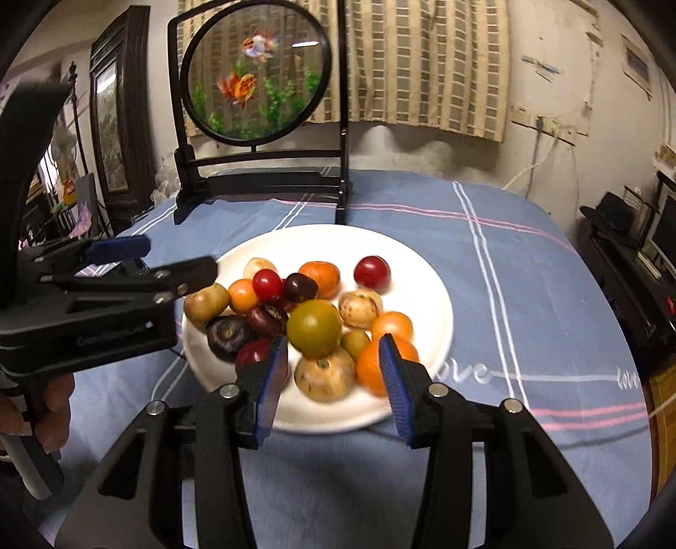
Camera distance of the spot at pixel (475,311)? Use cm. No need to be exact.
24
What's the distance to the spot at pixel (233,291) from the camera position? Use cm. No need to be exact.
23
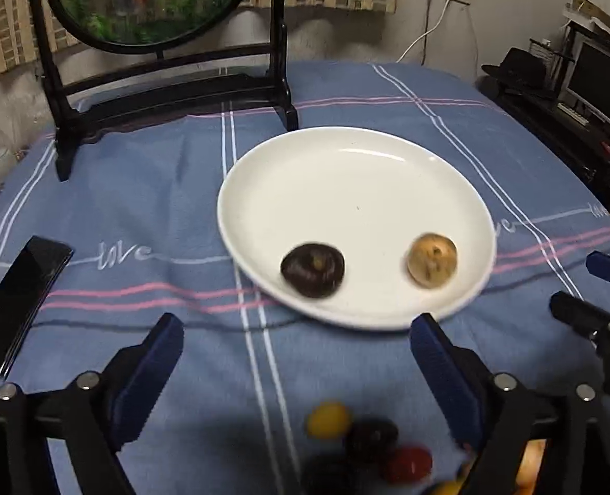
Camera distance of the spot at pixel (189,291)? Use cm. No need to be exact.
24
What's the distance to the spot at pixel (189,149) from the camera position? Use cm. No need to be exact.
37
